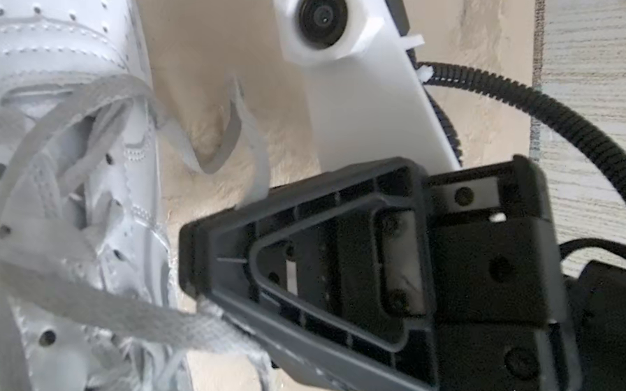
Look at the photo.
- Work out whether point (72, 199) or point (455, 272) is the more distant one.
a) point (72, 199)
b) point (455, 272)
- b) point (455, 272)
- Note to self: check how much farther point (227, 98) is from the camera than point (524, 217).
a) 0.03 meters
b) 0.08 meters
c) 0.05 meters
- b) 0.08 meters
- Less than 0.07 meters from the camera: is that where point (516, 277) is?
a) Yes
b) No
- b) No
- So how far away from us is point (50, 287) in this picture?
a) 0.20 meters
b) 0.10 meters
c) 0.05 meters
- b) 0.10 meters
